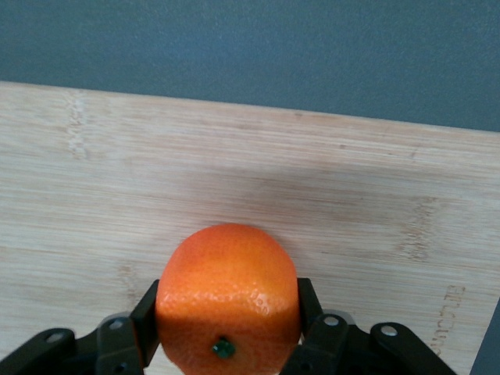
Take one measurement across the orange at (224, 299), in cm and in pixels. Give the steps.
True size ≈ 6.0 cm
Endpoints: (156, 299), (298, 299)
Size in the image = 298 - 156 = 142 px
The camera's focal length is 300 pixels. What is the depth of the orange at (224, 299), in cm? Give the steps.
Distance from the camera = focal length * true size / size in the image = 300 * 6.0 / 142 = 12.7 cm
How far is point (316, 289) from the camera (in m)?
0.173
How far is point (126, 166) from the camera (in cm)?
15.7
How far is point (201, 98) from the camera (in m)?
0.159
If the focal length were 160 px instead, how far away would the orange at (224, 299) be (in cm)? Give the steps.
Distance from the camera = focal length * true size / size in the image = 160 * 6.0 / 142 = 6.8 cm
